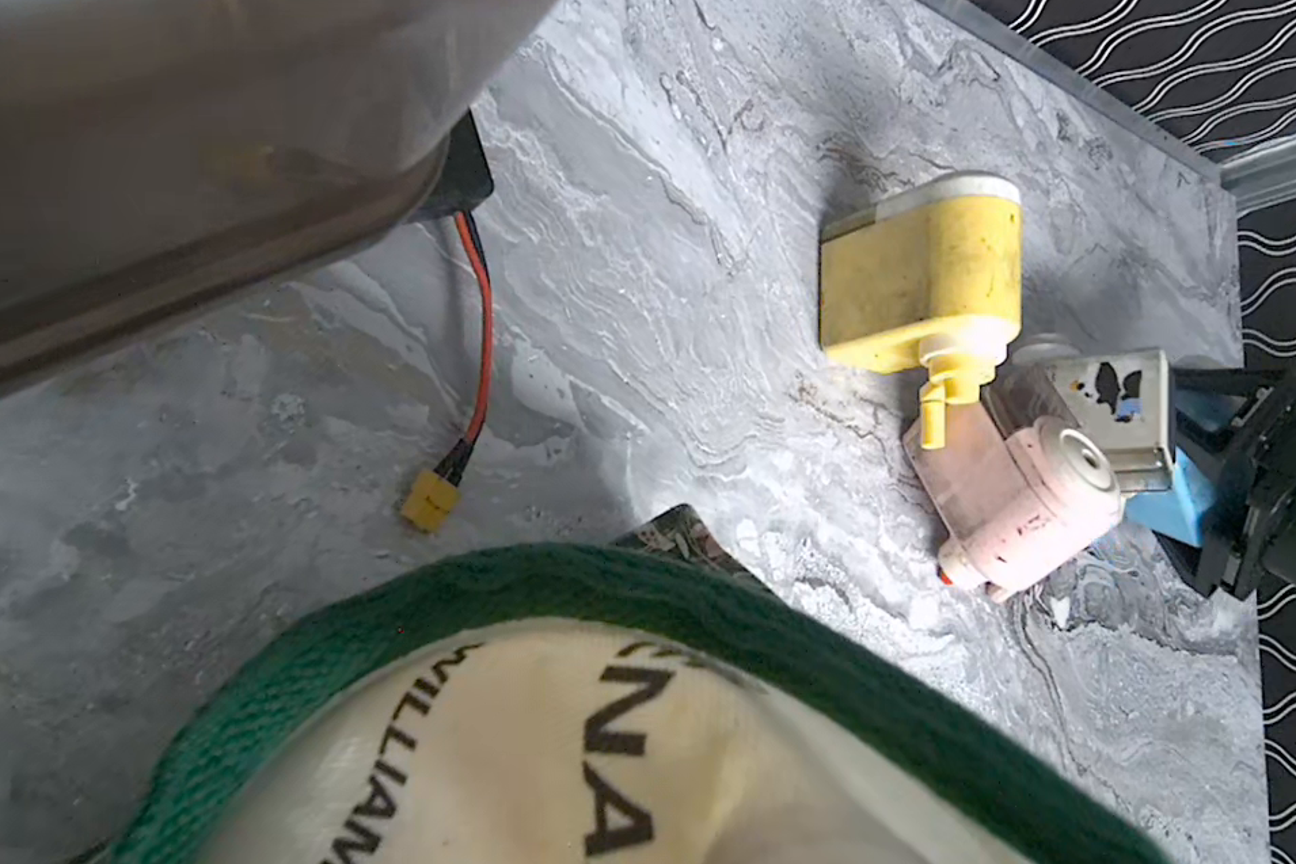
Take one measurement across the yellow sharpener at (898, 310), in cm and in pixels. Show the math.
Physical size ≈ 8.7 cm
Edge pixels: (820, 310), (1019, 310)
Size in the image = 1019 - 820 = 199 px
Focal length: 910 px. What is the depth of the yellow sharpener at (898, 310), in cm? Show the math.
Distance = focal length * physical size / size in the image = 910 * 8.7 / 199 = 39.8 cm
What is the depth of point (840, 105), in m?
0.441
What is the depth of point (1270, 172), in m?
0.747
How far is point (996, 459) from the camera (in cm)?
40.8
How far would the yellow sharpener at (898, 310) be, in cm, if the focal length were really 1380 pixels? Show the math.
Distance = focal length * physical size / size in the image = 1380 * 8.7 / 199 = 60.3 cm
